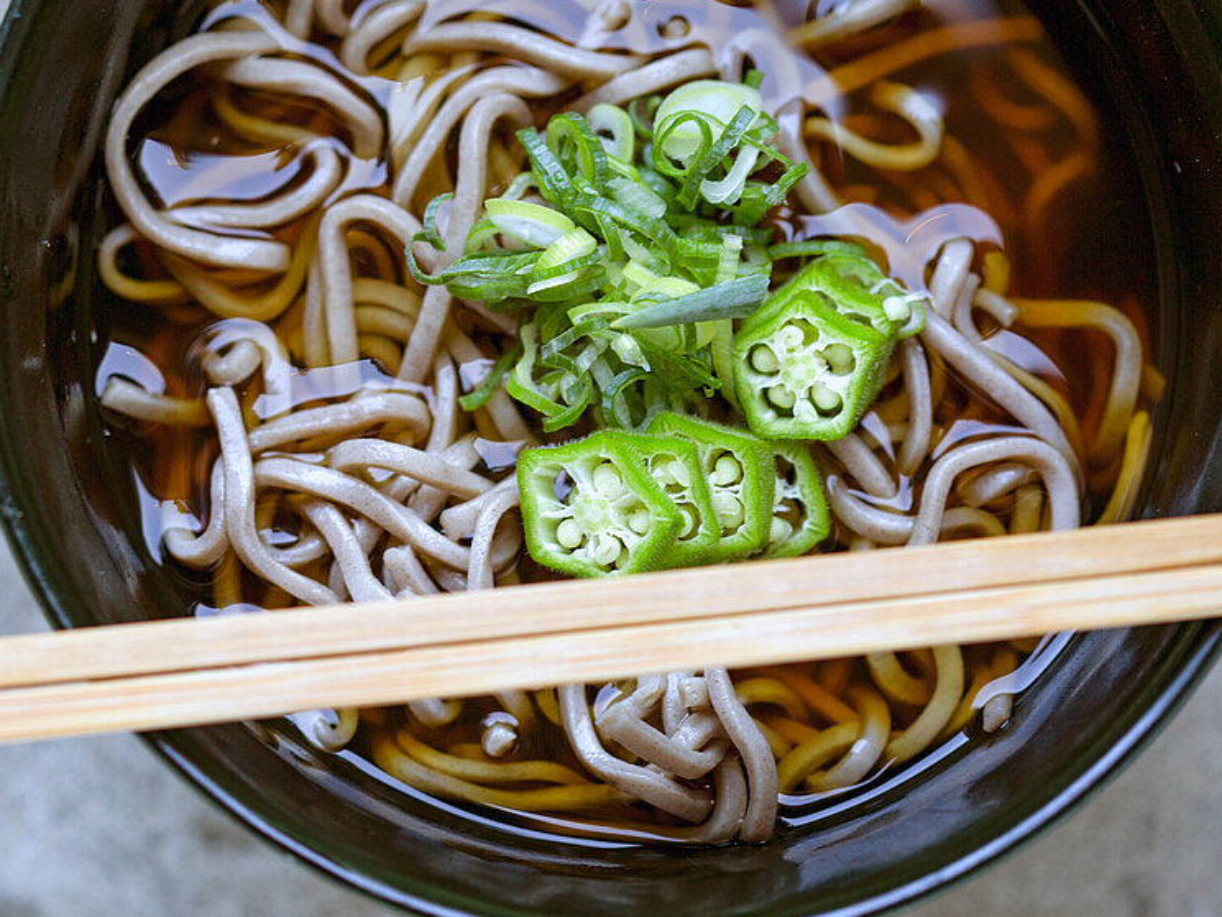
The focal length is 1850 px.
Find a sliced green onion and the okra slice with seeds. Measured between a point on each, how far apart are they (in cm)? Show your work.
Sliced green onion: at (702, 304), depth: about 21.0 cm
Okra slice with seeds: at (593, 508), depth: about 21.8 cm
Gap in the image plane: about 2.6 cm
Depth gap = 21.8 - 21.0 = 0.8 cm
Straight-line distance = sqrt(gap in the image plane^2 + depth gap^2) = sqrt(2.6^2 + 0.8^2) = 2.7 cm
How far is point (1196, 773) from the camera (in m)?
0.27
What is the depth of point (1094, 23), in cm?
23.0
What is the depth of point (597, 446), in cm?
21.8
